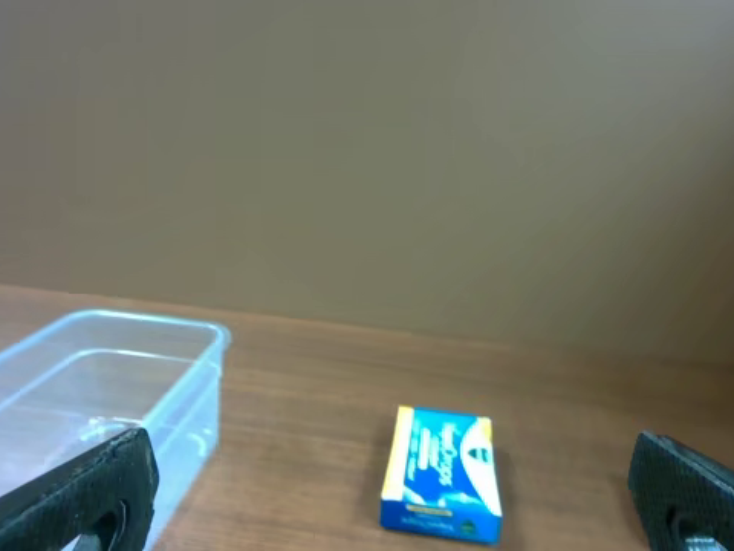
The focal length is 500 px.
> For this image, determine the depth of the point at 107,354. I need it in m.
0.414
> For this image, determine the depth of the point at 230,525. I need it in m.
0.344
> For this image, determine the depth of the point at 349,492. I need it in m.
0.377
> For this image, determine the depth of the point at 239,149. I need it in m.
0.599
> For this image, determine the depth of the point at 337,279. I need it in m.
0.639
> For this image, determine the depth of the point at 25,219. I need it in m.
0.668
